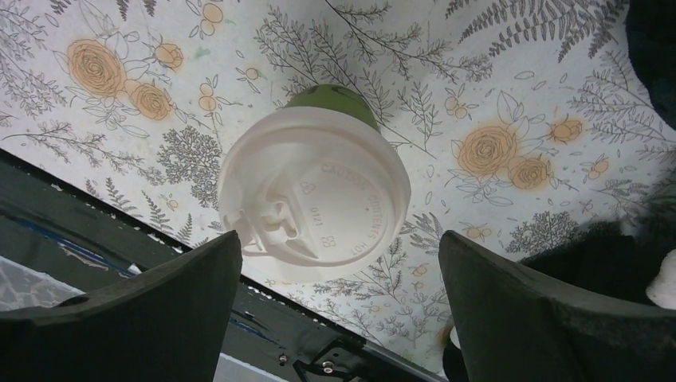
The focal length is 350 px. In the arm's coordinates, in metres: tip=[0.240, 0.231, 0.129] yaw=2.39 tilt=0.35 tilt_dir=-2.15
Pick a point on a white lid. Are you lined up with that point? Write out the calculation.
White lid: pixel (316, 185)
Where the gripper would land: (340, 230)
Offset right in the image ≈ -0.010 m
Offset up in the image ≈ 0.022 m
Image right, in the arm's axes = (cos(yaw), sin(yaw)) = (cos(2.39), sin(2.39)) = (-0.731, 0.683)
Image up, in the arm's axes = (-sin(yaw), cos(yaw)) = (-0.683, -0.731)
Move = offset right * image right + offset up * image up = -0.010 * (-0.731, 0.683) + 0.022 * (-0.683, -0.731) = (-0.008, -0.023) m
Target = tip + move = (0.240, 0.231) + (-0.008, -0.023) = (0.232, 0.208) m
Length of the move = sqrt((-0.008)^2 + (-0.023)^2) = 0.024 m
Lined up (within 0.02 m)? 0.024 >= 0.02, so no
